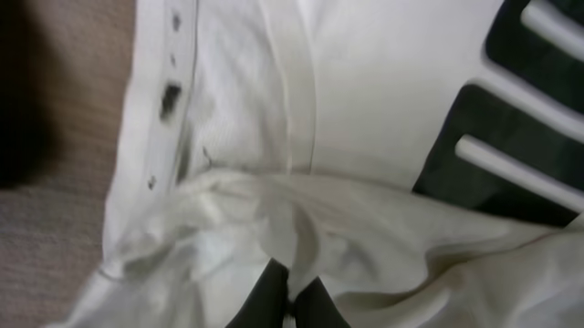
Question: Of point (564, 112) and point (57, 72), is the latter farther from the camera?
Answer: No

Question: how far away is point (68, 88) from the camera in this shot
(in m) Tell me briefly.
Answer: Measured from the camera, point (68, 88) is 0.099 m away.

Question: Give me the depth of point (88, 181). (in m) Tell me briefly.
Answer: Point (88, 181) has a depth from the camera of 0.106 m.

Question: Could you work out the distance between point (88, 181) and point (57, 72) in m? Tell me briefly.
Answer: Going straight from point (88, 181) to point (57, 72) covers 0.038 m.

